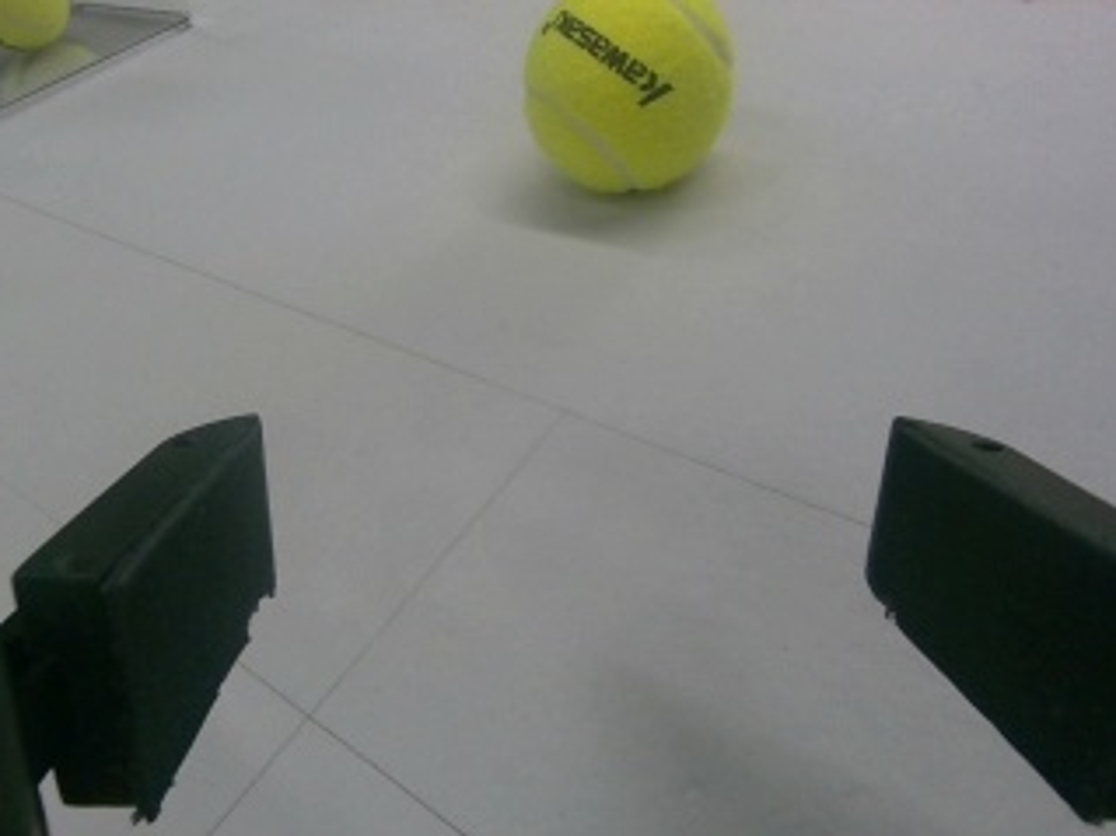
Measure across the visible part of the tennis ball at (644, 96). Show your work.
True span ≈ 6.0 cm
Endpoints: (530, 96), (729, 96)
Span in the image = 729 - 530 = 199 px
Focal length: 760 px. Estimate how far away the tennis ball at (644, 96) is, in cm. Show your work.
Depth = focal length * true span / span in the image = 760 * 6.0 / 199 = 22.9 cm
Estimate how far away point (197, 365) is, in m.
0.228
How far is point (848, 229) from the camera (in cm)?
22.9
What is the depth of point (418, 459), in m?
0.188
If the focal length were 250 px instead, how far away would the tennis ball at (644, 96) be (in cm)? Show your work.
Depth = focal length * true span / span in the image = 250 * 6.0 / 199 = 7.5 cm
